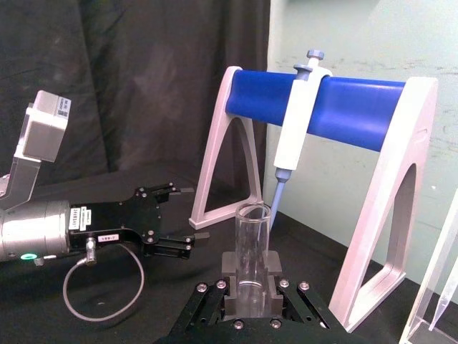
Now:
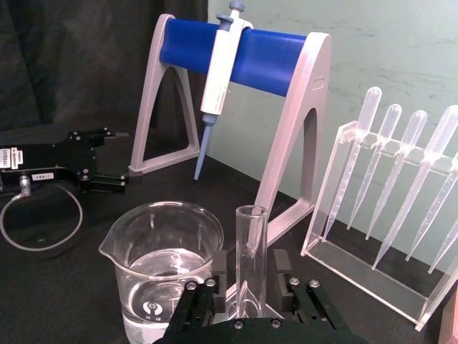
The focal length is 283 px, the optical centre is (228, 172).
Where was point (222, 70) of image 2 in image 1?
[299, 121]
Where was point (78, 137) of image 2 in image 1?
[144, 194]
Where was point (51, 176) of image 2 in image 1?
[116, 237]
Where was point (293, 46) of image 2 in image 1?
[386, 93]
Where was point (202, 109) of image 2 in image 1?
[275, 164]
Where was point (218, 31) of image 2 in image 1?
[295, 80]
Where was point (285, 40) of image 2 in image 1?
[375, 87]
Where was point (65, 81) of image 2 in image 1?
[131, 131]
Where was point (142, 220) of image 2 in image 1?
hidden
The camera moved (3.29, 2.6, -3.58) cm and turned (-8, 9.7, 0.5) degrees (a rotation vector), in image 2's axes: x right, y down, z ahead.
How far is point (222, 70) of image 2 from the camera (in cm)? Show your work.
Same point in image 1: (299, 121)
Lens distortion: small
Without the rotation = (299, 121) rotated by (8, -9.7, -0.5) degrees = (251, 80)
Disparity in x = 251 - 222 = 29 px
Pixels from centre = 251 - 228 = 23 px
Depth = (focal length × move right - pixels from centre × move ahead) / disparity = (283 × 3.29 - 23 × (-3.58)) / 29 = (931.07 - (-82.34)) / 29 = 1013.41 / 29 = 34.9 cm
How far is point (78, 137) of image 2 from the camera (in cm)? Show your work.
Same point in image 1: (144, 194)
Lens distortion: small
Without the rotation = (144, 194) rotated by (8, -9.7, -0.5) degrees = (89, 155)
Disparity in y = 155 - 137 = 18 px
Pixels from centre = 155 - 172 = -17 px
Depth = (focal length × move down - pixels from centre × move ahead) / disparity = (283 × 2.6 - (-17) × (-3.58)) / 18 = (735.8 - 60.86) / 18 = 674.94 / 18 = 37.5 cm
